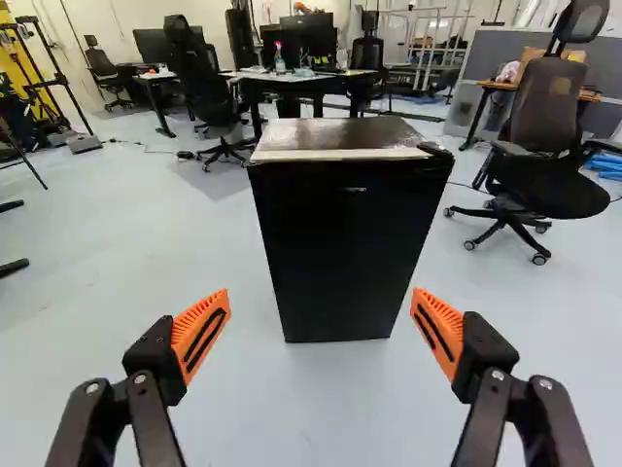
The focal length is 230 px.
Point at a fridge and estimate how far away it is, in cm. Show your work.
Location: (345, 243)
Edge pixels: (261, 230), (428, 229)
Size in the image = √((428 - 261)² + (230 - 229)²) = 167 px
Physical size ≈ 45.9 cm
Distance = focal length × physical size / size in the image = 230 × 45.9 / 167 = 63.2 cm
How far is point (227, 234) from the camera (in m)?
1.621
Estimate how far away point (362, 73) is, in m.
2.104
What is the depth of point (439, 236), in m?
1.577
